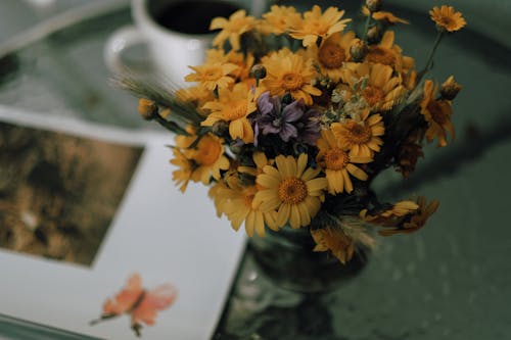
Input: What does the purple flower located at column 285, row 119 measure lengthwise, in cm? Just the number.
Output: 3.7
Input: Quick check: width of the yellow daisy flower located at column 290, row 191, in cm? Just the number.
Output: 4.2
Input: farther from camera: the cup handle located at column 121, row 47 or the yellow daisy flower located at column 290, row 191?
Output: cup handle
